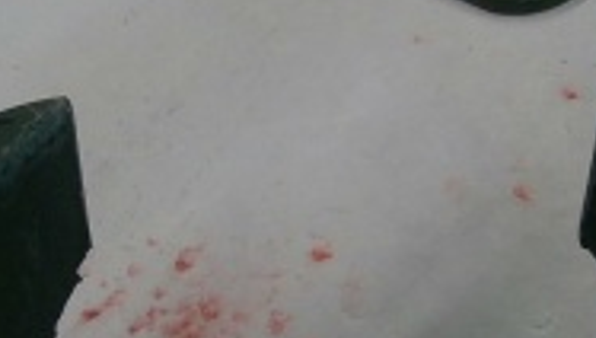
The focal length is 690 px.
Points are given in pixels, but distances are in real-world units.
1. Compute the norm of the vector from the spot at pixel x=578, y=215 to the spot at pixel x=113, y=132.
~4.7 inches
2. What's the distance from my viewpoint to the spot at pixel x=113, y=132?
~7.5 inches
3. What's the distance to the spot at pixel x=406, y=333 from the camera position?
~5.5 inches
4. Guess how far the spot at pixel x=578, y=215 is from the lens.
~5.6 inches
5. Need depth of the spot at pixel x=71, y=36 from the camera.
~8.6 inches
